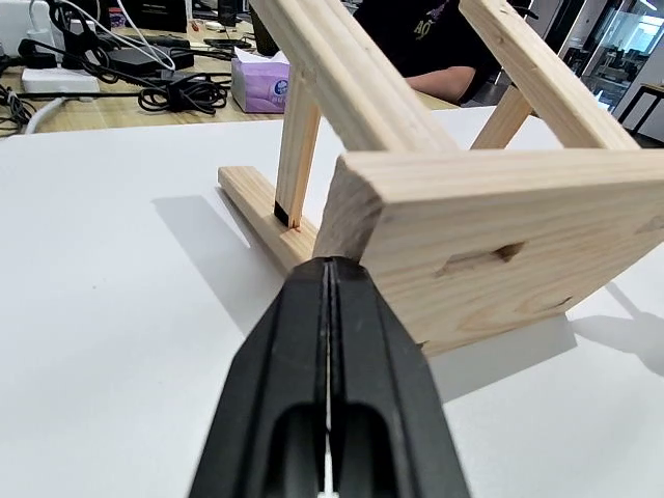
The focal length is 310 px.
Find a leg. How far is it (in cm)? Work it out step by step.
Location: (513, 109)
Endpoints: (491, 116), (516, 131)
Apparent span = sqrt((516 - 491)^2 + (131 - 116)^2) = 29 px
Real span: about 2.1 cm
Depth = focal length * real span / apparent span = 310 * 2.1 / 29 = 22.4 cm
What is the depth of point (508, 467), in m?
0.165
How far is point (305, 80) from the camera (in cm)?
14.4
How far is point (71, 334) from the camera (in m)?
0.179
